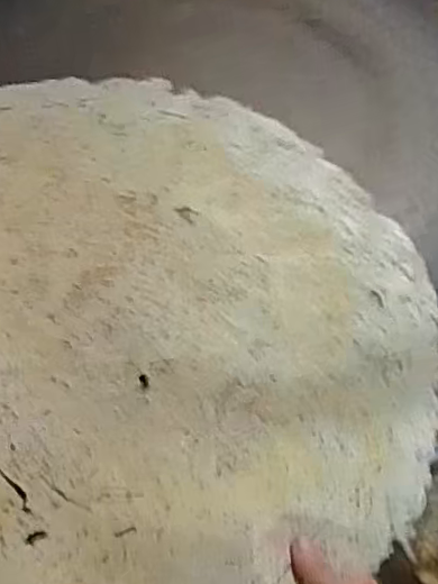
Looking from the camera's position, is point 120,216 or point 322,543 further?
point 120,216

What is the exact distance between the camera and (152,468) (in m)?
0.478

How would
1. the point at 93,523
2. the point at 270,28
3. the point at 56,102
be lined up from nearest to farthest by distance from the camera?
1. the point at 93,523
2. the point at 56,102
3. the point at 270,28

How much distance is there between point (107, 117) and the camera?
67.2 cm

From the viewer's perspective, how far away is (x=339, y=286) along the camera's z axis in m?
0.594

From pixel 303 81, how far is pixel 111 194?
27.5 centimetres

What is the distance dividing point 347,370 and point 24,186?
13.52 inches

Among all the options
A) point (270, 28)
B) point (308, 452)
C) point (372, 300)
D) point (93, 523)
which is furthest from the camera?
point (270, 28)

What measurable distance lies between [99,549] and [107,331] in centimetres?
18.8

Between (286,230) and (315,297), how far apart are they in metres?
0.074

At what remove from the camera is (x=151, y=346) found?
53.7cm

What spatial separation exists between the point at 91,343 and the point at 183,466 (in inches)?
5.18

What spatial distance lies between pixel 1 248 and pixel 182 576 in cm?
33.1

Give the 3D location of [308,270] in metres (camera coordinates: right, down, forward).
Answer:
(0.077, -0.016, 0.598)

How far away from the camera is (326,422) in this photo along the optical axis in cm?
53.0

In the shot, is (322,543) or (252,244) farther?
(252,244)

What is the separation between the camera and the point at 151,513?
0.444m

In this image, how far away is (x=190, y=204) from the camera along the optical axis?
2.045ft

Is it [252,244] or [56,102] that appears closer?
[252,244]

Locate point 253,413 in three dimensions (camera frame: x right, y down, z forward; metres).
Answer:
(0.027, 0.101, 0.522)

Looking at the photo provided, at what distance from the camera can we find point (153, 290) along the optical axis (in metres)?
0.569

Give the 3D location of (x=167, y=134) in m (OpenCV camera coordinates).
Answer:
(-0.054, -0.153, 0.669)

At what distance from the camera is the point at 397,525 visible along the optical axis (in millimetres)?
468
